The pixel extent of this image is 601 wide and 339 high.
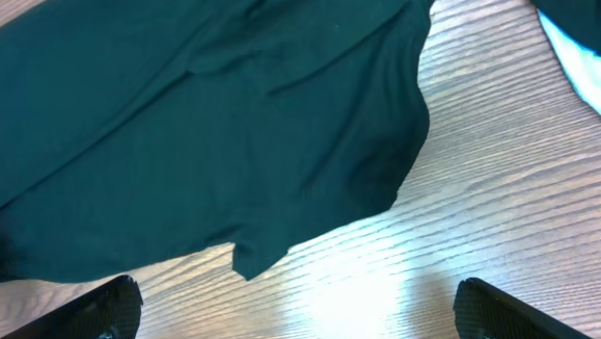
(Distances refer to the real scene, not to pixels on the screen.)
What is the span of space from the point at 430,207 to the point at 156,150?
0.939 feet

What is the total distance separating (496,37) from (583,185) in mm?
145

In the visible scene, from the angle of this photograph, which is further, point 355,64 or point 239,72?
point 239,72

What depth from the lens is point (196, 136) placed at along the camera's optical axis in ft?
1.137

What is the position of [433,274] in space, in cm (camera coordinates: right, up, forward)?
(13.1, -10.3, 33.1)

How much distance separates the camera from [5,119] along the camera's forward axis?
0.392 metres

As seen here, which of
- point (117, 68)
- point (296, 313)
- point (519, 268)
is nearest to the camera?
point (519, 268)

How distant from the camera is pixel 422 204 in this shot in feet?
1.039

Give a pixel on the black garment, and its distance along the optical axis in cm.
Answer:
(175, 120), 34.7 cm

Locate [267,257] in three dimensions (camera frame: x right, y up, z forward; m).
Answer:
(-0.036, -0.095, 0.364)

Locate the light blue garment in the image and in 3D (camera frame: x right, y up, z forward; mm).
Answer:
(591, 74), at (221, 72, 256)

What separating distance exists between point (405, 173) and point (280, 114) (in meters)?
0.129

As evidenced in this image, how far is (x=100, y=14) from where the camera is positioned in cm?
33.6

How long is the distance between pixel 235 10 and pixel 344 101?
0.130m

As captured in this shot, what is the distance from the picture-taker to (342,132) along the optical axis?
12.36 inches

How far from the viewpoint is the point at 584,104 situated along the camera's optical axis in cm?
27.0

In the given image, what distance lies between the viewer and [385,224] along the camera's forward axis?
32.9 centimetres

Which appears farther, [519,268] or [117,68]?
[117,68]

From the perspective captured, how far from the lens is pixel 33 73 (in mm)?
370
